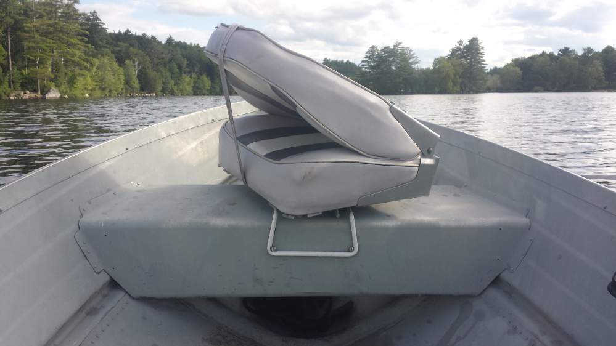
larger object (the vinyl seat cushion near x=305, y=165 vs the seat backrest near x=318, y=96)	the seat backrest
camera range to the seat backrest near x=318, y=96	945 mm
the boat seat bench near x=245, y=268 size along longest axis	1013 mm
